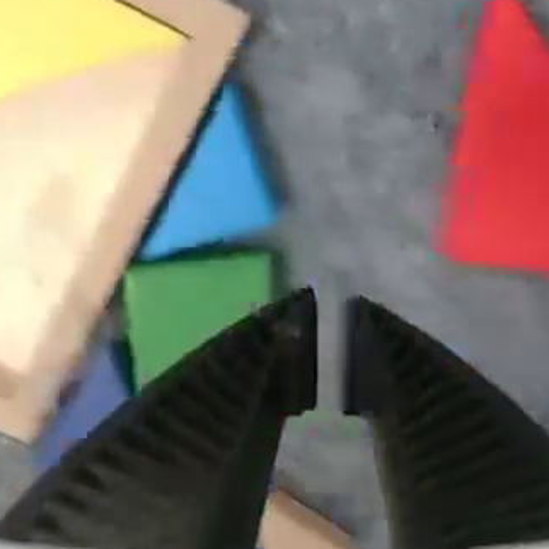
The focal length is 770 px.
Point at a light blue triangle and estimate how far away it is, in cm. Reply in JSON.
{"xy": [220, 196], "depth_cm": 18.2}
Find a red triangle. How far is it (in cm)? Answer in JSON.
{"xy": [543, 196], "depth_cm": 18.7}
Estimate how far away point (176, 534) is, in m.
0.08
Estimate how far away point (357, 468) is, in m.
0.21
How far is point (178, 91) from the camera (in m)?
0.17
